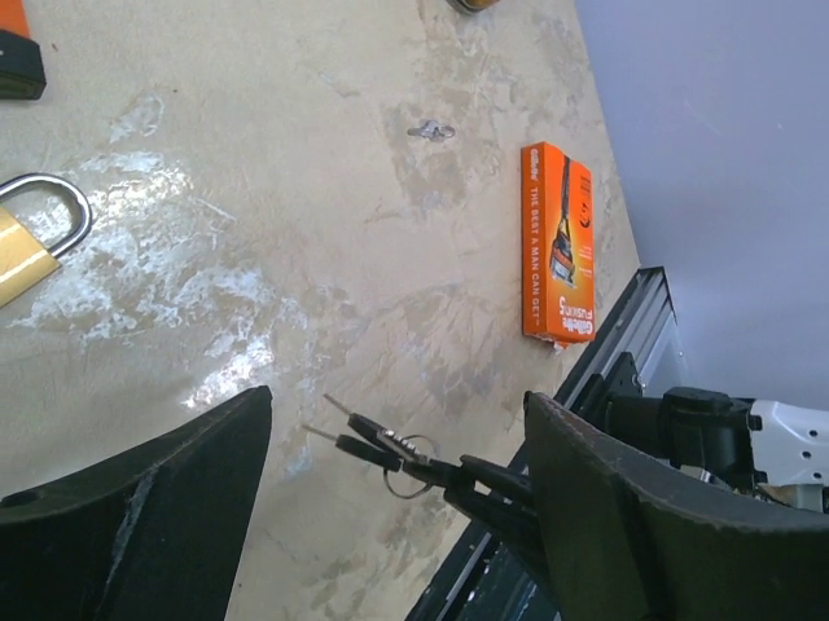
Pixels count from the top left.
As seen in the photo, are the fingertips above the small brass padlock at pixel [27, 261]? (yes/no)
no
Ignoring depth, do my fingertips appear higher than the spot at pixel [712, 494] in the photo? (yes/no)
yes
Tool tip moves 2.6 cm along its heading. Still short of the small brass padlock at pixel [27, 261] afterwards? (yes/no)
yes
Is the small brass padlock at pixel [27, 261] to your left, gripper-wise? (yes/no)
yes
